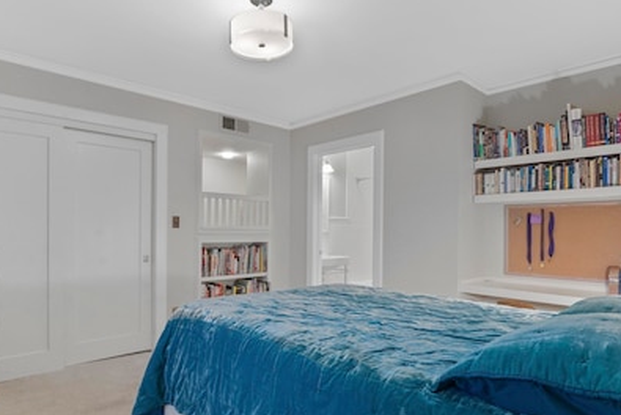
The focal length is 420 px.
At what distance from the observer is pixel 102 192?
3.59 metres

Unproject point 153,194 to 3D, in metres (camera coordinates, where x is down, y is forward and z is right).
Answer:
(-0.11, 3.89, -1.47)

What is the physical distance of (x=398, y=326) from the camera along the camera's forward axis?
1534 mm

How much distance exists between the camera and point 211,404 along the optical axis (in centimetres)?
148

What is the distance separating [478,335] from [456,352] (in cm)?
27

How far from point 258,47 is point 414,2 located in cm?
94

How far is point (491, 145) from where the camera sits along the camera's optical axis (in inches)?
150

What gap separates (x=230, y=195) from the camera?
4.45m

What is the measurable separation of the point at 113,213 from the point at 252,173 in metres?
1.77

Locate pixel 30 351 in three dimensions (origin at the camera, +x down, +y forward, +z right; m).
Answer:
(1.13, 3.07, -2.19)

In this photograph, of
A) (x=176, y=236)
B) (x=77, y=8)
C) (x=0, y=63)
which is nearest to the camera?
(x=77, y=8)

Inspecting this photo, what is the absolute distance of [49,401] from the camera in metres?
2.60

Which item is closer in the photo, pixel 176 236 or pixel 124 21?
pixel 124 21

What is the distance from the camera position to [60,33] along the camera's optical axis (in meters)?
2.86

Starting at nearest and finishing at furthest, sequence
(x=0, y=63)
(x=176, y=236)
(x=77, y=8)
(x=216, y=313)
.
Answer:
(x=216, y=313), (x=77, y=8), (x=0, y=63), (x=176, y=236)

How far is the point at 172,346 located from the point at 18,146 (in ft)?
7.72

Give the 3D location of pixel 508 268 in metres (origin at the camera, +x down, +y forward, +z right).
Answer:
(0.56, 3.87, 1.74)

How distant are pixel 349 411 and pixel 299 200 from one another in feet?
13.1

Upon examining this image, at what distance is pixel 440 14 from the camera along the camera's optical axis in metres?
2.77

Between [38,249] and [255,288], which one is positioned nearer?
[38,249]

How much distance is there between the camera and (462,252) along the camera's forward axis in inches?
144

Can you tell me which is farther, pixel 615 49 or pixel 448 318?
pixel 615 49

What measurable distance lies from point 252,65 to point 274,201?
5.82ft
